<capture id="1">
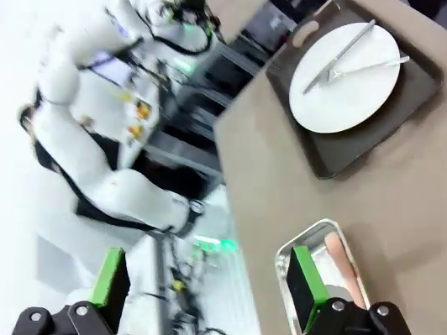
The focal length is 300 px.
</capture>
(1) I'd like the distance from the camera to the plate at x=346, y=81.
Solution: 537 mm.
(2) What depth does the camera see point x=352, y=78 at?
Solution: 523 mm.
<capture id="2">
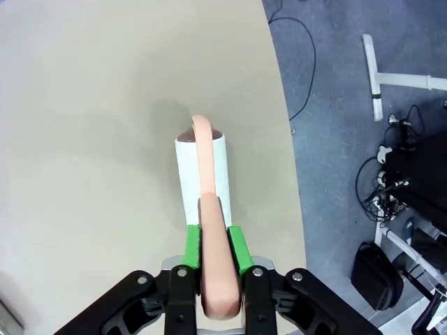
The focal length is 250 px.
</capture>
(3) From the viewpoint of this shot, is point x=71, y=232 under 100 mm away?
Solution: No.
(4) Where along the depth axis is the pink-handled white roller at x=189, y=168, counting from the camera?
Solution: 200 mm.
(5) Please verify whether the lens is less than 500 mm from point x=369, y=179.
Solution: No.
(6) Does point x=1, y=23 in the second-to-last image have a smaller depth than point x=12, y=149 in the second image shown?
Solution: No.
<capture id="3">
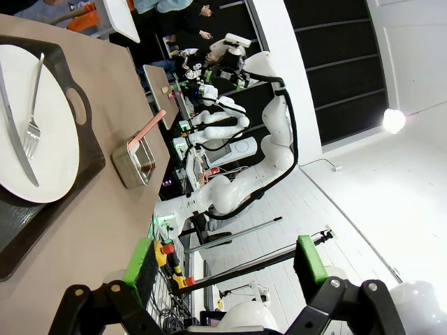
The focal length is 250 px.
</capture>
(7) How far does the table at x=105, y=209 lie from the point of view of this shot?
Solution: 486 mm.
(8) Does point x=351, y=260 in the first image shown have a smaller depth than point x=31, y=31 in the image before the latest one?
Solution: No.
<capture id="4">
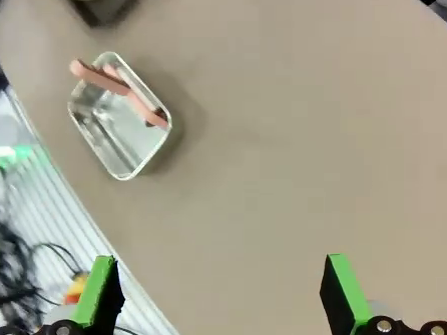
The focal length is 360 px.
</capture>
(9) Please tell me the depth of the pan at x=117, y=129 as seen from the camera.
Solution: 584 mm.
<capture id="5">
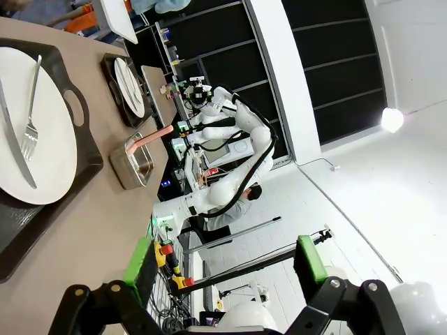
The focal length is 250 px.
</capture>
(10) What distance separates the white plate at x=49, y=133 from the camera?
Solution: 351 mm.
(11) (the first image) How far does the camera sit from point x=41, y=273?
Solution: 2061 mm.
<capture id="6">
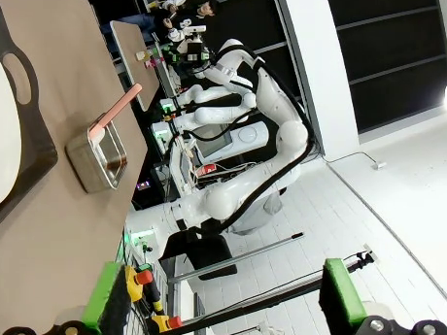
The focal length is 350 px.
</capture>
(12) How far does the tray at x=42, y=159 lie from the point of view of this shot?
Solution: 474 mm.
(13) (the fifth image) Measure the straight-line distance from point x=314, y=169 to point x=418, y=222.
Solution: 2524 mm.
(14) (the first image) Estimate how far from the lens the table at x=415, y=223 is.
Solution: 361 mm.
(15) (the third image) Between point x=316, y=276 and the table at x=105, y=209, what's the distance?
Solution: 478 mm.
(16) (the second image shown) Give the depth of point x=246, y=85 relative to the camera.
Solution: 242 mm.
